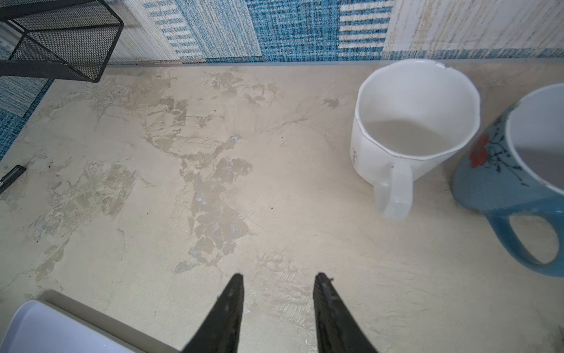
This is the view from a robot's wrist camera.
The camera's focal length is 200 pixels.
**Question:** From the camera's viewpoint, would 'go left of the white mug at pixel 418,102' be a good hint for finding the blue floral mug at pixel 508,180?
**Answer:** no

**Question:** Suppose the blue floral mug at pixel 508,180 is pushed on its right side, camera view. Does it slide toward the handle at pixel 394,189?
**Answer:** yes

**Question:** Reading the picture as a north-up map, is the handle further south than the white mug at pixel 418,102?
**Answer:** yes

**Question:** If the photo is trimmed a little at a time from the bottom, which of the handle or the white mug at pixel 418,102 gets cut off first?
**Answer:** the handle

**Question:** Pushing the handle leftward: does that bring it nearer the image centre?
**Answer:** yes

